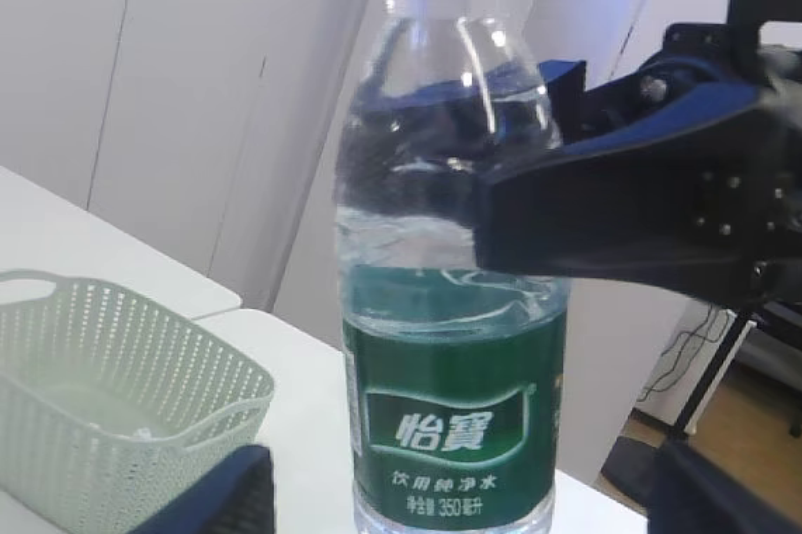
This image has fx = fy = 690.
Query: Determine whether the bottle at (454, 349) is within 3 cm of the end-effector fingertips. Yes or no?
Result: no
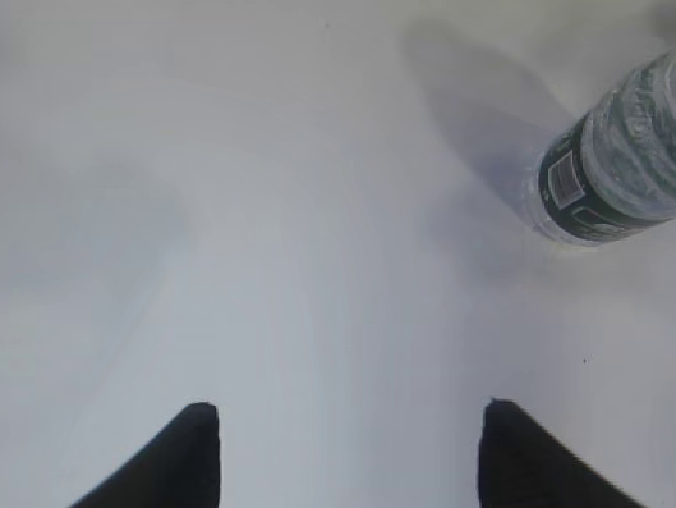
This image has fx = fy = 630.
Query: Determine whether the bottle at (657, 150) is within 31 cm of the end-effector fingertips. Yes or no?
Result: yes
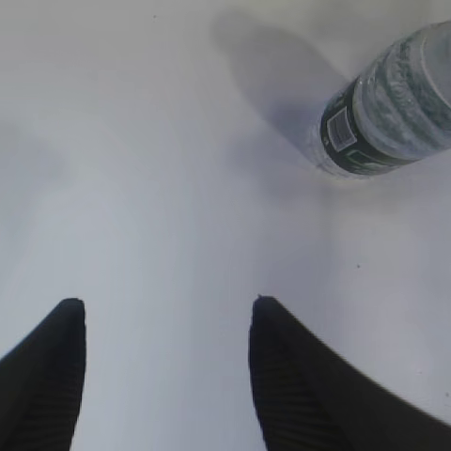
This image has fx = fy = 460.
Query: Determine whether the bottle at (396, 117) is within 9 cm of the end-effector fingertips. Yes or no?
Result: no
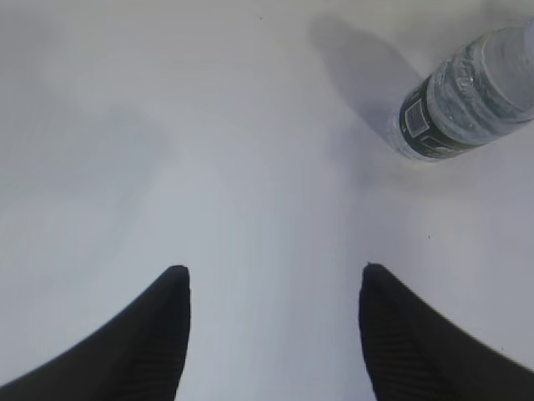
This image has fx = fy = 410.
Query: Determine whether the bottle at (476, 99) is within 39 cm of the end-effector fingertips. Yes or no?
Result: yes
